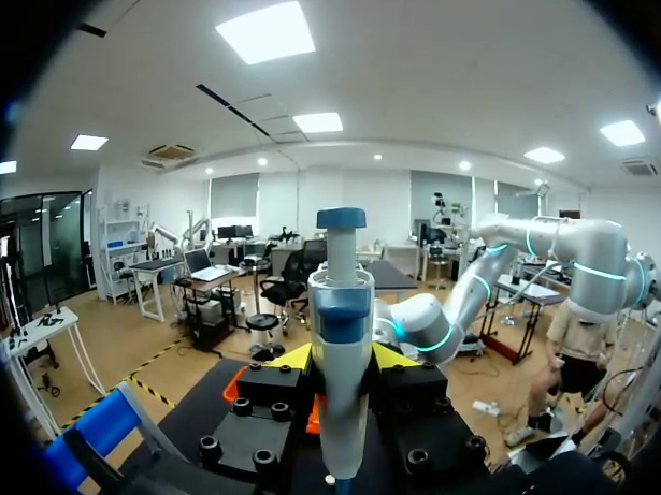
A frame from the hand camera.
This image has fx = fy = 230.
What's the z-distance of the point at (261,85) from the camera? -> 175.6 cm
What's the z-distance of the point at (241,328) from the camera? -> 244.7 cm
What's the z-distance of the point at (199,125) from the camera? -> 237.7 cm
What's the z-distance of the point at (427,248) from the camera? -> 440.6 cm
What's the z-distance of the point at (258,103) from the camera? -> 212.5 cm
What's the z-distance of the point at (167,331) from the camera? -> 215.7 cm
